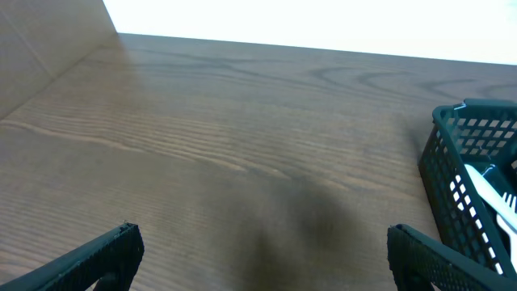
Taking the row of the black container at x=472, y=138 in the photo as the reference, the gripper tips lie below it.
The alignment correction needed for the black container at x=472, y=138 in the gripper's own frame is 10.3 in to the right and 2.4 in down.
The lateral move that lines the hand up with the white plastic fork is 10.4 in to the right.
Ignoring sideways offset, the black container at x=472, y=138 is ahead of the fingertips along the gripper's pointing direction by 8.7 in.
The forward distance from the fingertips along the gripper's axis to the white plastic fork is 5.6 in.
